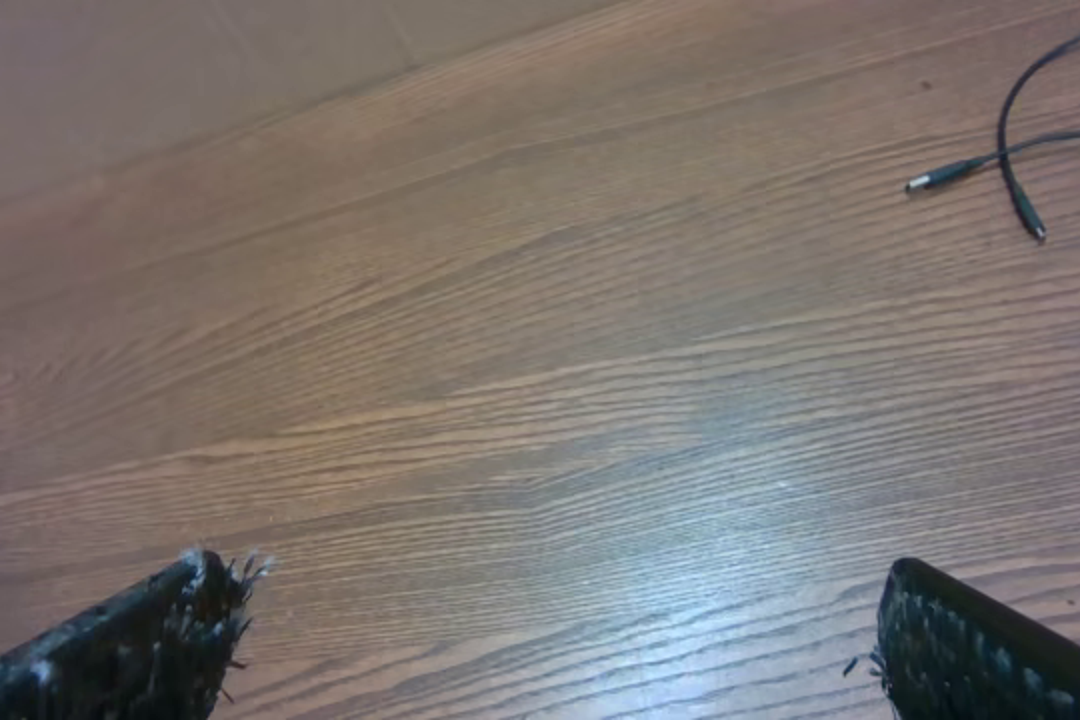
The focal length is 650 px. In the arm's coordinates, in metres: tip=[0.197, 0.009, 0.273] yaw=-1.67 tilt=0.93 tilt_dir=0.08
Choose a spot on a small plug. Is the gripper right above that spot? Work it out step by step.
Small plug: at (949, 173)
Where the gripper would land: (700, 669)
Error right in the image ≈ 0.189 m
Error up in the image ≈ 0.294 m
Image right, in the arm's axes = (cos(yaw), sin(yaw)) = (cos(-1.67), sin(-1.67)) = (-0.099, -0.995)
Image up, in the arm's axes = (-sin(yaw), cos(yaw)) = (0.995, -0.099)
Move = error right × image right + error up × image up = 0.189 × (-0.099, -0.995) + 0.294 × (0.995, -0.099) = (0.274, -0.217) m
New position = tip + move = (0.197, 0.009) + (0.274, -0.217) = (0.471, -0.208) m
Length of the move = √(0.274² + (-0.217)²) = 0.350 m
Lined up (within 0.02 m)? 0.350 ≥ 0.02, so no
